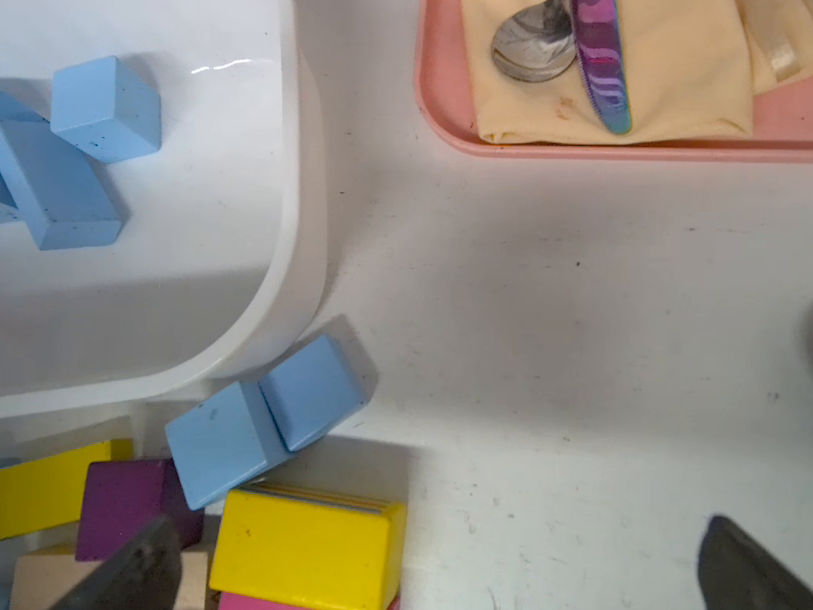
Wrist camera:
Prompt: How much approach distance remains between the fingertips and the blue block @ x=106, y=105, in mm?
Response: 158 mm

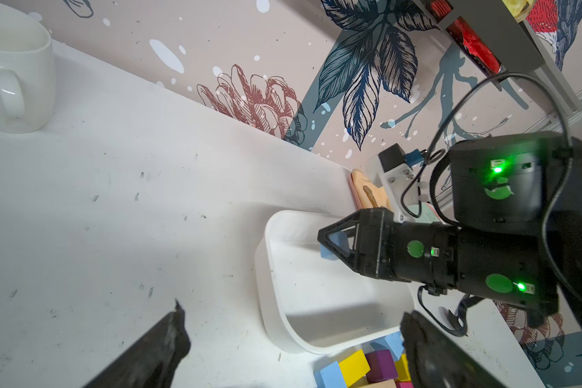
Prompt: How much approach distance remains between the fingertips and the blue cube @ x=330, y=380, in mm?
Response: 80 mm

